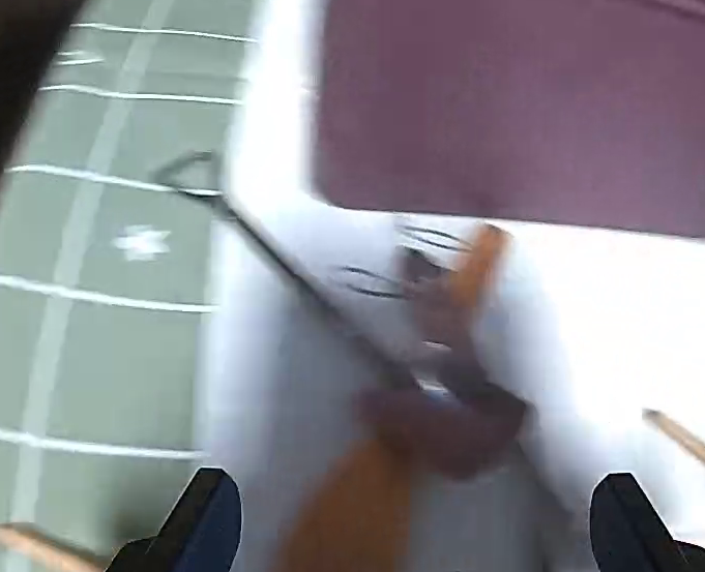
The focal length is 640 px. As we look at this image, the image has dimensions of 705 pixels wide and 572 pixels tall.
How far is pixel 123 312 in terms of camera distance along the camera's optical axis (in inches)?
7.46

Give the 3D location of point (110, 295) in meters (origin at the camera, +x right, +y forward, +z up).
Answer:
(-0.077, 0.192, -0.002)

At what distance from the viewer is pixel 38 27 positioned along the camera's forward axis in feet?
0.88

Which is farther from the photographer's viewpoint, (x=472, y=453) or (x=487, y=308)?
(x=487, y=308)

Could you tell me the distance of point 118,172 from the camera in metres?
0.22

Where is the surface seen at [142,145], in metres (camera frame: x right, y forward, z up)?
(-0.080, 0.229, 0.053)

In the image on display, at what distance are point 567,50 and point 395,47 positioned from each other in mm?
49

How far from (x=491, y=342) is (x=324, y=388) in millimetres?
56

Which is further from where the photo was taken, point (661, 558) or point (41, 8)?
point (41, 8)

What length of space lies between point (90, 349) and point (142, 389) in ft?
0.07

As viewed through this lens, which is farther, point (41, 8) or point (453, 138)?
point (41, 8)

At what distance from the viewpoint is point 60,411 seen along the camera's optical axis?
6.60 inches

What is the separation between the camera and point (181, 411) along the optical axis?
175 mm

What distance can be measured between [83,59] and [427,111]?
0.534ft

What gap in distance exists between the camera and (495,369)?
19.5 centimetres

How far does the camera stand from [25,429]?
0.16m

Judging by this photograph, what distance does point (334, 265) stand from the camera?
0.21m
